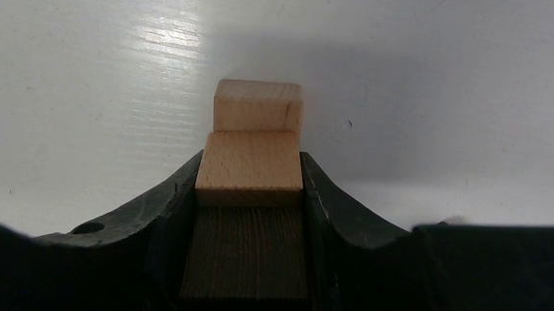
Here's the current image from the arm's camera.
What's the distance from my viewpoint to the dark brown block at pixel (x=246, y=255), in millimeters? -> It's 95 mm away.
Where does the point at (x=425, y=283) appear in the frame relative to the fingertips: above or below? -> The point at (x=425, y=283) appears below the fingertips in the frame.
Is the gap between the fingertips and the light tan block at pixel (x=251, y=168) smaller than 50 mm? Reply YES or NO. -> YES
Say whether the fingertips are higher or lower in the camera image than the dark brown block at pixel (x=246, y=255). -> The fingertips are higher in the camera image.
